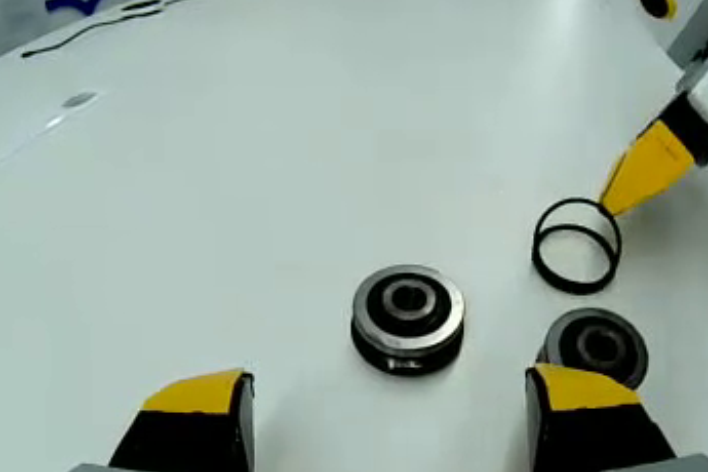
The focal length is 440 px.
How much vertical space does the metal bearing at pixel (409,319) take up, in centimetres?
2.1
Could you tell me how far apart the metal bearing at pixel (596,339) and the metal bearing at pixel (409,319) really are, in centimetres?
7.0
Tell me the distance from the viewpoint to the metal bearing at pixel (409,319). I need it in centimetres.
14.8
